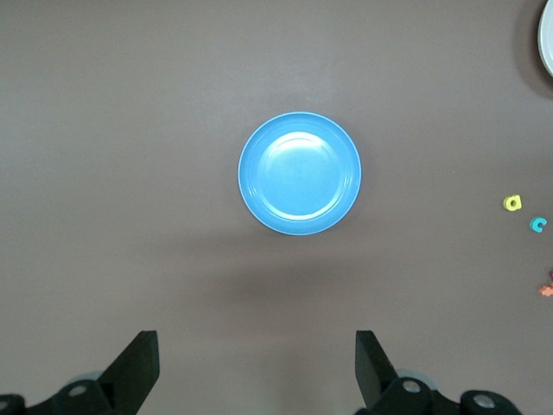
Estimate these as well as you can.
(1) How far in the gripper's pointing direction does the blue plate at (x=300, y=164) lie beyond the fingertips in millimetres? Number only.
Solution: 400
(2) Across and up/down, how far is the blue plate from where the TCP is pointing in millimetres? Number only. Use signs: + is left and up.
Solution: -44, 104
